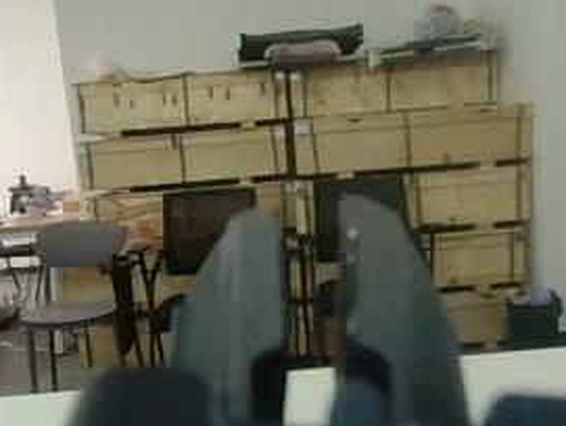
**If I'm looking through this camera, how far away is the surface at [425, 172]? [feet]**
9.1

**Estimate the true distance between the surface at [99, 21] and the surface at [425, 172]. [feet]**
5.6

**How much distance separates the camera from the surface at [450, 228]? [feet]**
9.1

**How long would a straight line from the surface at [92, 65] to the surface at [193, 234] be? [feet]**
3.5

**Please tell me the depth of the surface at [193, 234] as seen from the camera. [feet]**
8.3

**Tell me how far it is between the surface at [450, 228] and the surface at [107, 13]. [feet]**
6.3

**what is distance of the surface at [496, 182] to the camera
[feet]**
8.9

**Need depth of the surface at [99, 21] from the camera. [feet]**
10.1

